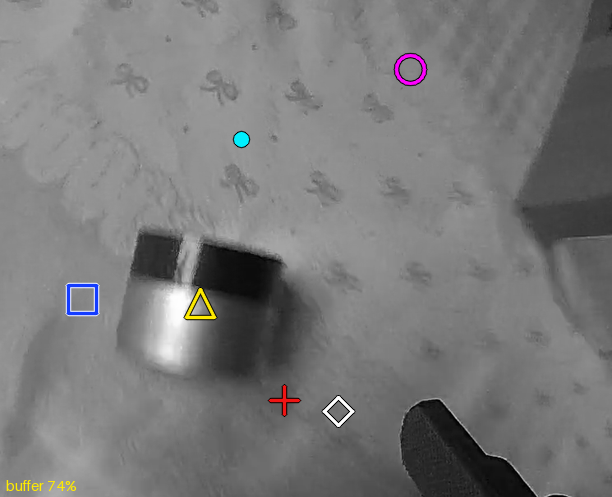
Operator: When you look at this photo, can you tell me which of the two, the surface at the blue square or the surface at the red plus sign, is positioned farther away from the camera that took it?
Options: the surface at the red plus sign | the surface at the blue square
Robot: the surface at the red plus sign
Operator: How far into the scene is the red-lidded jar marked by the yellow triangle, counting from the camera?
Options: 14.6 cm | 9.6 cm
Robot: 14.6 cm
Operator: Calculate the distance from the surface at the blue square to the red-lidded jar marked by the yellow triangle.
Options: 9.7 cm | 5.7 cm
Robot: 5.7 cm
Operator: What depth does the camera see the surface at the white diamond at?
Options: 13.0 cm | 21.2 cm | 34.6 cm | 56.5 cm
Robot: 21.2 cm
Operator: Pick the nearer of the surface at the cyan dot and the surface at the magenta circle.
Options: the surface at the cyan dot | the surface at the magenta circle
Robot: the surface at the cyan dot
